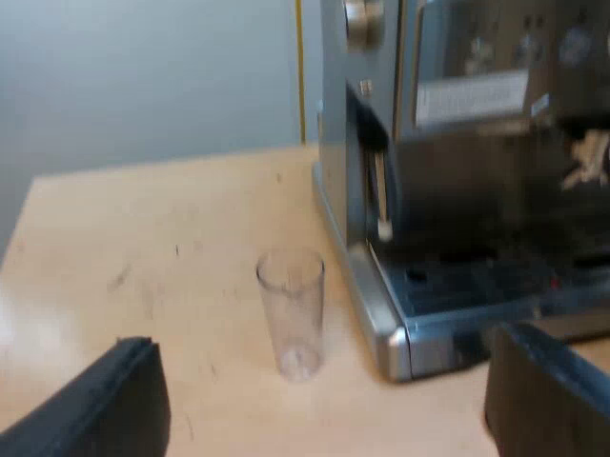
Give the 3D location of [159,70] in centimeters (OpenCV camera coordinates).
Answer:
(-28.9, -32.6, 110.0)

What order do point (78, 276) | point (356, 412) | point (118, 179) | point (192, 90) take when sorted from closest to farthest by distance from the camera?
point (356, 412) → point (78, 276) → point (118, 179) → point (192, 90)

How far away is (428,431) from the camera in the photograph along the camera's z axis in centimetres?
44.8

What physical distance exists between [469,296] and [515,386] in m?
0.39

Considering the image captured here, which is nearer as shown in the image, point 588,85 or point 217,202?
point 588,85

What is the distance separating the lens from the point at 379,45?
1.178ft

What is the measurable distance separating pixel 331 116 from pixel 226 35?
643mm

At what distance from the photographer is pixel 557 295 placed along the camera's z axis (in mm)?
480

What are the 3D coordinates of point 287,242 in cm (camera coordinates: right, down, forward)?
(-2.8, -0.1, 64.2)

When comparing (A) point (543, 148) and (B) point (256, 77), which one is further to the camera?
(B) point (256, 77)

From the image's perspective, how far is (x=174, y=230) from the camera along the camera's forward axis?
0.67m

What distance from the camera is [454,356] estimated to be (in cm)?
46.8

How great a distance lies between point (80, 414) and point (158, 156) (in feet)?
3.85

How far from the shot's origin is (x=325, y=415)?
46.3 cm

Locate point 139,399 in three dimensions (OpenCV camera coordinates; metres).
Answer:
(-0.030, 0.028, 0.102)

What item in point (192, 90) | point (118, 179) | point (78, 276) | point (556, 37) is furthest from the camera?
point (192, 90)

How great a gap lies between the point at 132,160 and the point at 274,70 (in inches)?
13.61

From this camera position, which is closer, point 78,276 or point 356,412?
point 356,412

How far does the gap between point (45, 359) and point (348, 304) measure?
0.28 m

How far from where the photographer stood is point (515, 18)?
0.32 m

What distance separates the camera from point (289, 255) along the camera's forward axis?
0.46 m

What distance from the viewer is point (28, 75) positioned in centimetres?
106.0

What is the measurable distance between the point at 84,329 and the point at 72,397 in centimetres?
49.9
